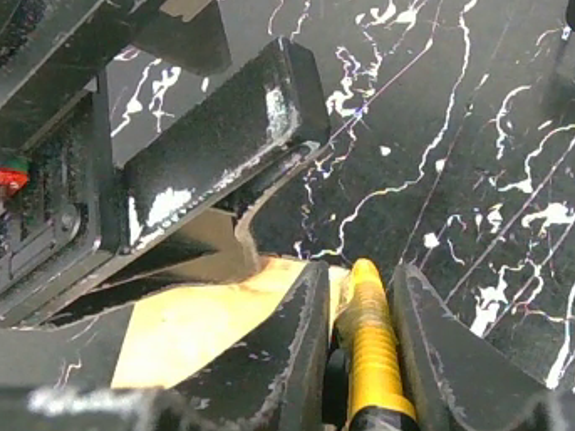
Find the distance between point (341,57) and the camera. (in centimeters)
33 centimeters
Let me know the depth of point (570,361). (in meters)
0.26 meters
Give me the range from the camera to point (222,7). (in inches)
14 inches
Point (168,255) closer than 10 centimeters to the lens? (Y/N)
N
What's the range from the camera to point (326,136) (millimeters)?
119 millimeters
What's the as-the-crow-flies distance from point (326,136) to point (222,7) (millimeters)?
261 millimeters
